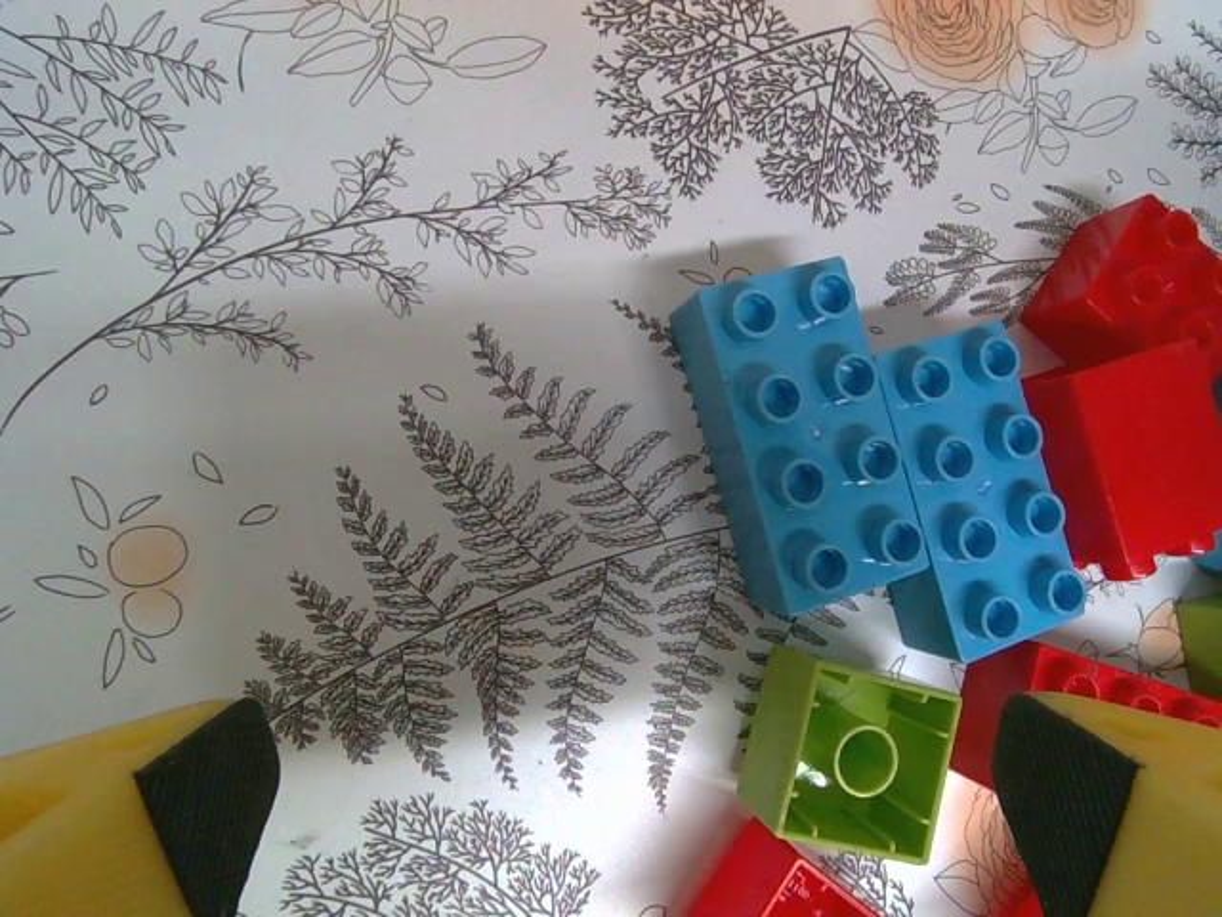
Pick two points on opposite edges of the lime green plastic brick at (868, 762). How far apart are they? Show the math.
True size ~ 3.6 cm
Edge pixels: (750, 734), (943, 781)
Size in the image = sqrt((943 - 750)**2 + (781 - 734)**2) = 199 px
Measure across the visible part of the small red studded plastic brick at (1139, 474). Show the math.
True size ~ 3.8 cm
Edge pixels: (1112, 362), (1159, 553)
Size in the image = sqrt((1159 - 1112)**2 + (553 - 362)**2) = 197 px
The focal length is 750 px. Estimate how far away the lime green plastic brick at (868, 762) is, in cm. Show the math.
Distance = focal length * true size / size in the image = 750 * 3.6 / 199 = 13.6 cm
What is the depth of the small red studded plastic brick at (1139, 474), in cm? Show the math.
Distance = focal length * true size / size in the image = 750 * 3.8 / 197 = 14.5 cm
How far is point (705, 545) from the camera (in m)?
0.154
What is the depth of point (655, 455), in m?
0.153
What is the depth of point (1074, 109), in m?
0.183
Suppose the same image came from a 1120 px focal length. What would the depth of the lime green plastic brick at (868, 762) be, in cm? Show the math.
Distance = focal length * true size / size in the image = 1120 * 3.6 / 199 = 20.3 cm
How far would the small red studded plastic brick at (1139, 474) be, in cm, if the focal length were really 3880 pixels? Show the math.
Distance = focal length * true size / size in the image = 3880 * 3.8 / 197 = 74.8 cm
